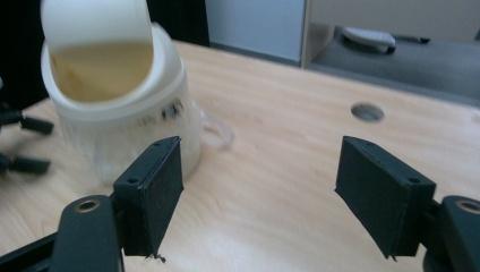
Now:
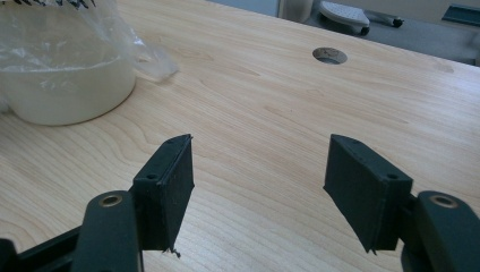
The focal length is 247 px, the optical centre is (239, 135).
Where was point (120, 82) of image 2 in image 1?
[193, 156]
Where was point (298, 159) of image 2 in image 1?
[352, 225]
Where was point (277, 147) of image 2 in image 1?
[332, 213]
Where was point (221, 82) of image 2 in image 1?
[273, 146]
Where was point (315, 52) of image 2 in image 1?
[353, 108]
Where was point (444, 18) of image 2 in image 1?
[477, 37]
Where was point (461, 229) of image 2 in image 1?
on the gripper
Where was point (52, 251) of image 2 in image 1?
on the gripper
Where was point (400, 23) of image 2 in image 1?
[427, 40]
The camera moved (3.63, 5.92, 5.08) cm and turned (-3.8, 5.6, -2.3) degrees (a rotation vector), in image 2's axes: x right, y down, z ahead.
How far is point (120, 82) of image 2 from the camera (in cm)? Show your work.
Same point in image 1: (193, 156)
Lens distortion: small
Corrected for the turn = (193, 156) rotated by (3.8, -5.6, 2.3) degrees = (167, 137)
Shift in y = 137 - 82 = 55 px
Pixels from centre = 137 - 135 = 2 px
Depth = (focal length * move down - pixels from centre * move ahead) / shift = (247 * 5.92 - 2 * 5.08) / 55 = (1462.24 - 10.16) / 55 = 1452.08 / 55 = 26.4 cm
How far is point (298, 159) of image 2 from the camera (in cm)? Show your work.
Same point in image 1: (352, 225)
Lens distortion: small
Corrected for the turn = (352, 225) rotated by (3.8, -5.6, 2.3) degrees = (319, 208)
Shift in y = 208 - 159 = 49 px
Pixels from centre = 208 - 135 = 73 px
Depth = (focal length * move down - pixels from centre * move ahead) / shift = (247 * 5.92 - 73 * 5.08) / 49 = (1462.24 - 370.84) / 49 = 1091.4 / 49 = 22.3 cm
